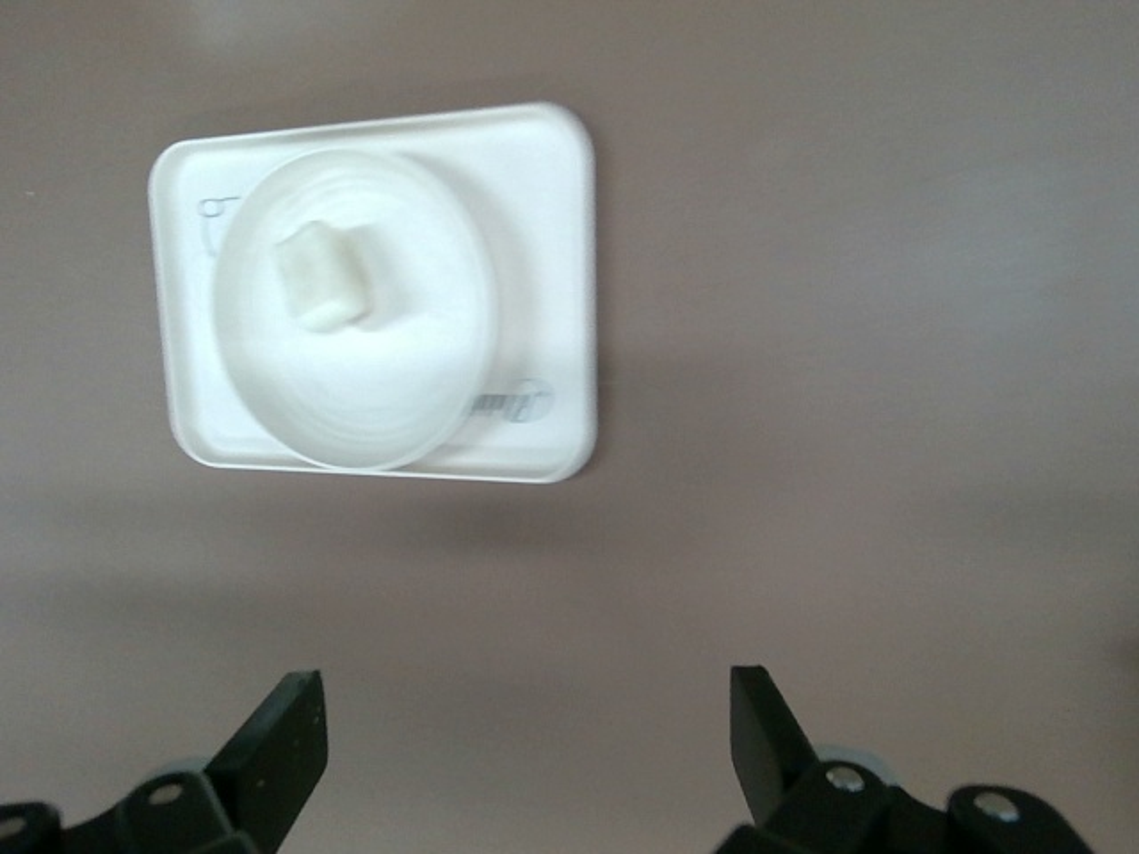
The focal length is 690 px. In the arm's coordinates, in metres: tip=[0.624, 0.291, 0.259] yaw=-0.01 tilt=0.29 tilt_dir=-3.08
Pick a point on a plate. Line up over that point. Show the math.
Plate: at (374, 392)
Where the gripper would land: (674, 471)
Error right in the picture ~ -0.193 m
Error up in the picture ~ 0.047 m
Picture right, in the arm's axes = (cos(yaw), sin(yaw)) = (cos(-0.01), sin(-0.01)) = (1.000, -0.010)
Picture up, in the arm's axes = (-sin(yaw), cos(yaw)) = (0.010, 1.000)
Move = error right * picture right + error up * picture up = -0.193 * (1.000, -0.010) + 0.047 * (0.010, 1.000) = (-0.193, 0.049) m
Goal = tip + move = (0.624, 0.291) + (-0.193, 0.049) = (0.431, 0.340) m
Length of the move = sqrt((-0.193)**2 + 0.049**2) = 0.199 m
Lined up to begin with (within 0.02 m)? 0.199 >= 0.02, so no
